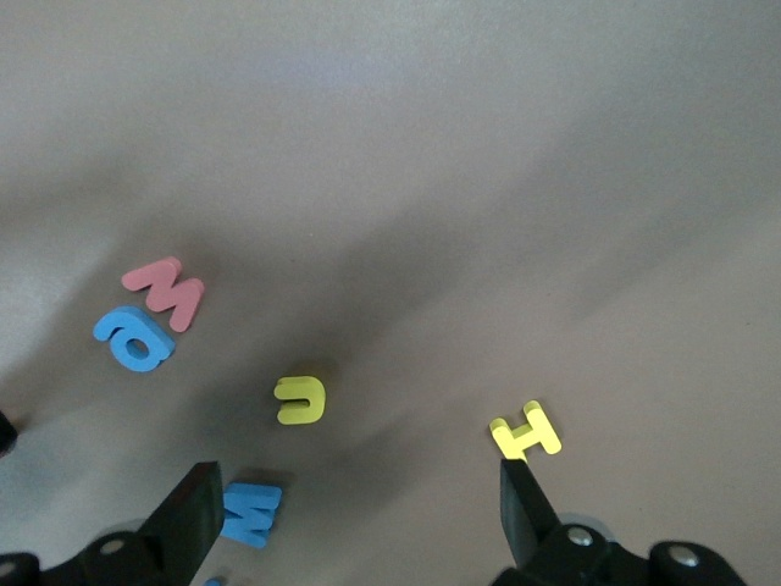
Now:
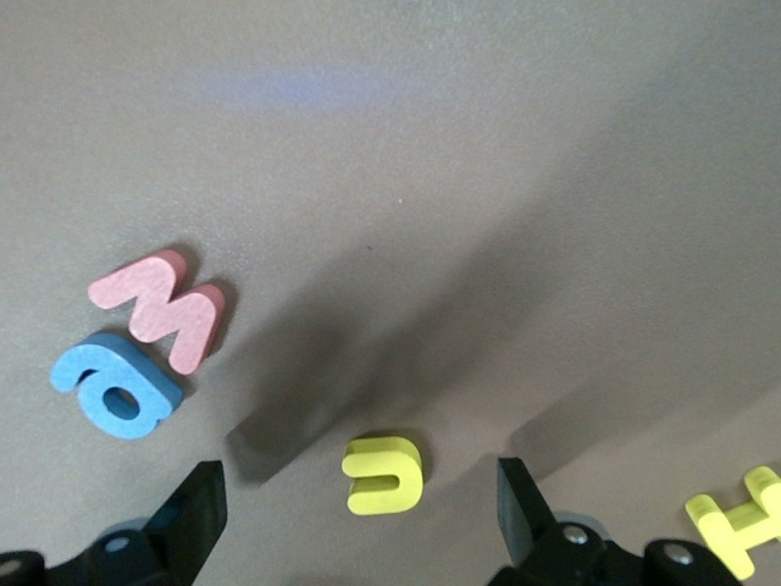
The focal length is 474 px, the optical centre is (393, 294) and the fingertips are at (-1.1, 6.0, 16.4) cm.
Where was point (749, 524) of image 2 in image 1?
[523, 434]
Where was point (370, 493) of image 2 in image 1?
[291, 410]
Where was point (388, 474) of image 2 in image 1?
[303, 398]
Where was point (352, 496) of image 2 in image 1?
[280, 411]
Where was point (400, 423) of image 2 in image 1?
[312, 367]
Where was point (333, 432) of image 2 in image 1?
[270, 370]
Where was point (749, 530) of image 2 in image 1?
[523, 437]
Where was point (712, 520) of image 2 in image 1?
[500, 432]
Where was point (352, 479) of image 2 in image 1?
[280, 400]
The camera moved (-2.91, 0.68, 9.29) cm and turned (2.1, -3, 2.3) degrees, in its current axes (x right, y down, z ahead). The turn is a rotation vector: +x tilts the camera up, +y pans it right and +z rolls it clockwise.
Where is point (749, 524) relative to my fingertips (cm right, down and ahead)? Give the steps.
Match in image 1: (523, 434)
Lens distortion: small
Without the rotation = (523, 434) rotated by (-2.1, 3, -2.3) degrees = (558, 450)
Parallax in x = 558 - 749 = -191 px
Pixels from centre = 558 - 393 = 165 px
Depth = (focal length * move right - pixels from centre * move ahead) / parallax = (474 * (-2.91) - 165 * 9.29) / (-191) = (-1379.34 - 1532.85) / (-191) = -2912.19 / (-191) = 15.2 cm
Right of the camera ≈ 11.6 cm
Down from the camera ≈ 7.4 cm
From the fingertips = (right, down, depth) - fingertips = (11.6, 7.4, 15.2) - (-1.1, 6.0, 16.4) = (12.7, 1.4, -1.2) cm
If I closed now, would that point be between the fingertips? no
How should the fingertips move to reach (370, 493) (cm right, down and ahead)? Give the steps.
Match in image 1: (291, 410)
Lens distortion: small
Without the rotation = (291, 410) rotated by (-2.1, 3, -2.3) degrees = (321, 431)
Parallax in y = 431 - 493 = -62 px
Pixels from centre = 431 - 294 = 137 px
Depth = (focal length * move down - pixels from centre * move ahead) / parallax = (474 * 0.68 - 137 * 9.29) / (-62) = (322.32 - 1272.73) / (-62) = -950.41 / (-62) = 15.3 cm
Right of the camera = (x - centre x) * depth / focal length = (370 - 393) * 15.3 / 474 = -0.7 cm
Down from the camera = (y - centre y) * depth / focal length = (493 - 294) * 15.3 / 474 = 6.4 cm
From the fingertips = (right, down, depth) - fingertips = (-0.7, 6.4, 15.3) - (-1.1, 6.0, 16.4) = (0.4, 0.4, -1.1) cm
If I closed now, would that point be between the fingertips? yes
